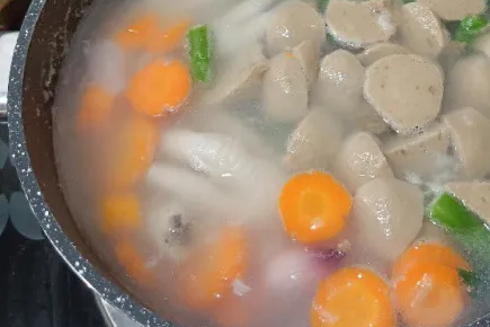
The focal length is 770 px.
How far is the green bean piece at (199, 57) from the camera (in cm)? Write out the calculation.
Edges: (198, 25), (202, 82)
Physical size ≈ 2.6 cm
Apparent size = √((202 - 198)² + (82 - 25)²) = 57 px
Distance from the camera = focal length × physical size / apparent size = 770 × 2.6 / 57 = 35.1 cm
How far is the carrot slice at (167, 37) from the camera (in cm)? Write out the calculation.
Edges: (147, 50), (188, 24)
Physical size ≈ 2.3 cm
Apparent size = √((188 - 147)² + (50 - 24)²) = 49 px
Distance from the camera = focal length × physical size / apparent size = 770 × 2.3 / 49 = 36.1 cm
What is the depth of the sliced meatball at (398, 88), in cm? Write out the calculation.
Edges: (362, 90), (444, 90)
Physical size ≈ 3.6 cm
Apparent size = 444 - 362 = 82 px
Distance from the camera = focal length × physical size / apparent size = 770 × 3.6 / 82 = 33.8 cm
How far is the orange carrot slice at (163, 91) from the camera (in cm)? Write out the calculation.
Edges: (127, 88), (191, 88)
Physical size ≈ 2.9 cm
Apparent size = 191 - 127 = 64 px
Distance from the camera = focal length × physical size / apparent size = 770 × 2.9 / 64 = 34.9 cm
